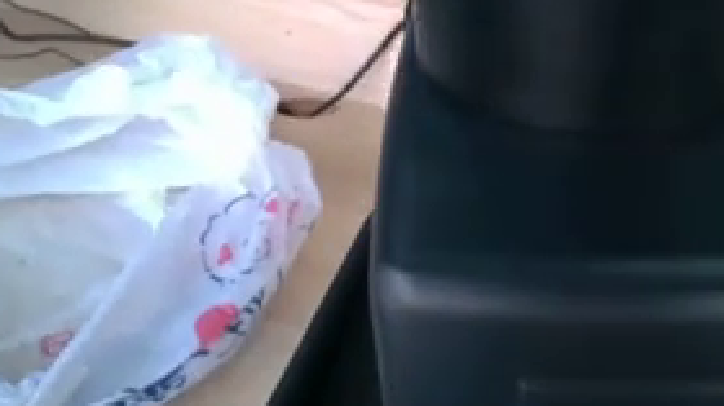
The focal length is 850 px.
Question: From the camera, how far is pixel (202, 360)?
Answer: I'd estimate 14.4 inches.

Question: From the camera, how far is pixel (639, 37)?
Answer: I'd estimate 2.4 inches.

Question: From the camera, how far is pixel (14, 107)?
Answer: I'd estimate 21.2 inches.

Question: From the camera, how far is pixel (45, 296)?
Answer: I'd estimate 17.3 inches.

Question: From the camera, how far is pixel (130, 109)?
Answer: I'd estimate 20.8 inches.

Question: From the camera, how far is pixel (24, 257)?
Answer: I'd estimate 18.7 inches.

